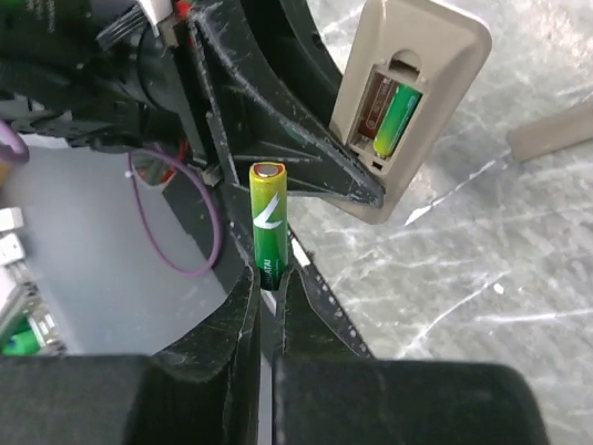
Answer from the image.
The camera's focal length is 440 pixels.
What's the range from the camera to the spot at pixel x=371, y=110 (inches)? Format: JSON
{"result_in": 7.8}

How long would a straight line from the spot at pixel x=346, y=12 to the spot at pixel x=44, y=350 be (inches)? Format: JSON
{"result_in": 29.4}

Which object, the spot at pixel x=141, y=316 or the spot at pixel x=359, y=175, has more distance to the camera? Format: JSON
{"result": "spot at pixel x=141, y=316"}

Is the spot at pixel x=346, y=12 farther from the camera than the spot at pixel x=44, y=350, or is it the other way around? Format: JSON
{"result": "spot at pixel x=44, y=350"}

Which one is closer to the lens, the spot at pixel x=192, y=199 or the spot at pixel x=405, y=250, in this image? Format: JSON
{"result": "spot at pixel x=405, y=250"}

Let me check the distance from the spot at pixel x=192, y=199 to the spot at pixel x=405, y=250. In inches, please. Format: JSON
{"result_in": 10.1}

